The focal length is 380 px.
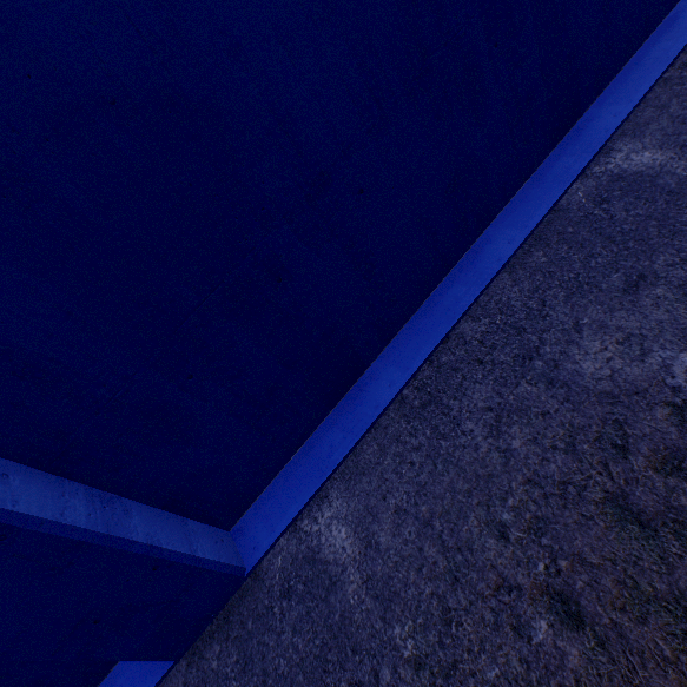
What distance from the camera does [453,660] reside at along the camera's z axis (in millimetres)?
2369

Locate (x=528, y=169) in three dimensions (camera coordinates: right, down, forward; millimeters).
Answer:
(2129, -2013, 4375)

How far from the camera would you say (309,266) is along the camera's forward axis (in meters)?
3.19

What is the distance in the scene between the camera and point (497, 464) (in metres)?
2.89

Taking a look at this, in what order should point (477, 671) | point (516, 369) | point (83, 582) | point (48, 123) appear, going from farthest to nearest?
point (516, 369) > point (83, 582) > point (477, 671) > point (48, 123)

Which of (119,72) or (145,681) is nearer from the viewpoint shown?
(119,72)

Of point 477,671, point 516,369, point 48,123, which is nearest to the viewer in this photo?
point 48,123

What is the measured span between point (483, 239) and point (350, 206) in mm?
1853

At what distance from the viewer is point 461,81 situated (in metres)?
3.39

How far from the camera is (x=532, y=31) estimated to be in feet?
12.0

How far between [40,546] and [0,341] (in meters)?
1.26

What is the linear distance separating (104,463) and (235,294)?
160 centimetres

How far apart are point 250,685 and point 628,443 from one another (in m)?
3.30

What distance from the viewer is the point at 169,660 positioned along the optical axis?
3247 mm

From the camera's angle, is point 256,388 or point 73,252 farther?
point 256,388

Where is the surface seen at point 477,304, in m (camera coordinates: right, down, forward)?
(1.36, -0.40, 3.85)

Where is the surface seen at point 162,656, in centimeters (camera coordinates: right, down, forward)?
(-154, 266, 318)

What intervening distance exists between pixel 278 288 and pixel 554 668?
3016 mm

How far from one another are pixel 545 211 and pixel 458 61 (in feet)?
5.62

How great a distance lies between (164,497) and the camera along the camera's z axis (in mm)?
3209

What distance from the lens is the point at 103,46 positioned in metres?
1.99

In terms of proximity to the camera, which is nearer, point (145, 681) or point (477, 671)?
point (477, 671)

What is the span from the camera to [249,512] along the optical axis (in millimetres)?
3802
